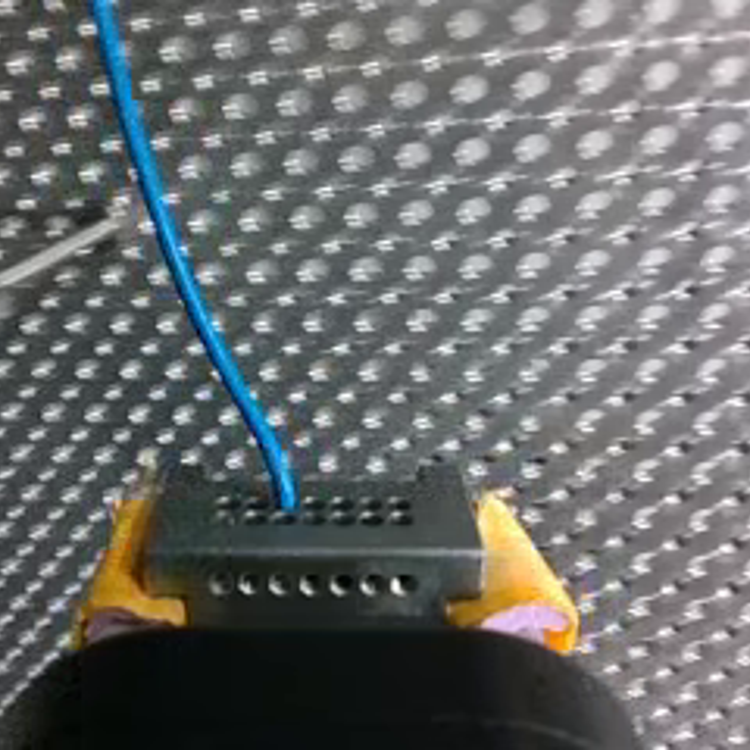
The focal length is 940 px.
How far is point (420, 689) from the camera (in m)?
0.084
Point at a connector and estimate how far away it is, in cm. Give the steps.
Pixel: (314, 554)
Edge pixels: (145, 546), (479, 546)
Apparent size = 479 - 145 = 334 px
Real size ≈ 4.3 cm
Distance = focal length · real size / apparent size = 940 · 4.3 / 334 = 12.1 cm
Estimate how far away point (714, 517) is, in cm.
35.4
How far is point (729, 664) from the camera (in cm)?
37.7
